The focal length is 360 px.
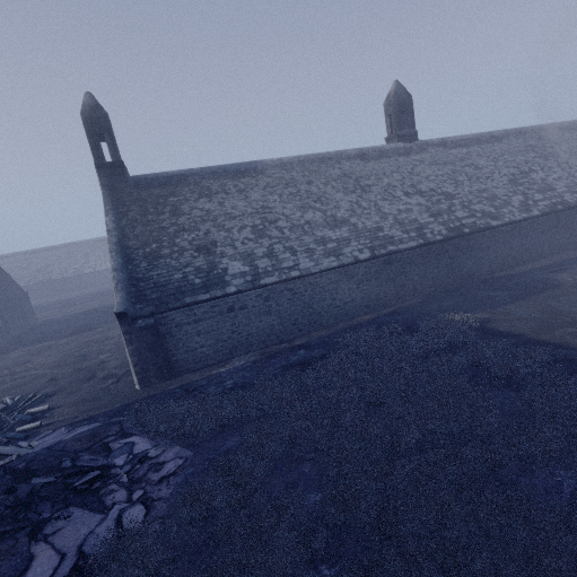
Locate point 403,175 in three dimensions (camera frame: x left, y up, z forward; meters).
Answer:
(-7.38, 7.17, 23.08)

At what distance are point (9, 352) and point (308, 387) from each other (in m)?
25.6

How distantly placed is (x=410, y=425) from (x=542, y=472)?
8.56 feet

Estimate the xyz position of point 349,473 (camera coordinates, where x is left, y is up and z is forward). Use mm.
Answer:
(-1210, -3666, 6930)

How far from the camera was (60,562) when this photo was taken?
654 cm

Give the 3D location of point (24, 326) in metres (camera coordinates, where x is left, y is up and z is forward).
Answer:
(25.06, -3.73, 35.53)

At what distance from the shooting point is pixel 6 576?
6286mm

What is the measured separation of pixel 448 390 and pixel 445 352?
10.4ft

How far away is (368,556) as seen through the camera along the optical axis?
208 inches

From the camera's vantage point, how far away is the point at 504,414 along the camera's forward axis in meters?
8.08

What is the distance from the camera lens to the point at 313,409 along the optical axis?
966 cm

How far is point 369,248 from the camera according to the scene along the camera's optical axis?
18.3m

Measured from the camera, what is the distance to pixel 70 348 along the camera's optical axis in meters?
24.3

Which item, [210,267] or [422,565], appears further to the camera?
[210,267]

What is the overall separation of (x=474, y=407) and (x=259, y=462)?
5.19 meters

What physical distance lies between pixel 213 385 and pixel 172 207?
978 centimetres

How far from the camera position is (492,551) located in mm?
4818

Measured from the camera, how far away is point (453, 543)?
5.06m

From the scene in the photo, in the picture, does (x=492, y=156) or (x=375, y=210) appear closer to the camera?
(x=375, y=210)

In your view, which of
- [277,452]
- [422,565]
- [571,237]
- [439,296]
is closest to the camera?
[422,565]

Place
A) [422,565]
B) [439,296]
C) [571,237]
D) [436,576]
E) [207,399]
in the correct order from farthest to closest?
1. [571,237]
2. [439,296]
3. [207,399]
4. [422,565]
5. [436,576]

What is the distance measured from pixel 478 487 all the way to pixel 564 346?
7.59 m

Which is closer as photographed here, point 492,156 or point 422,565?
point 422,565
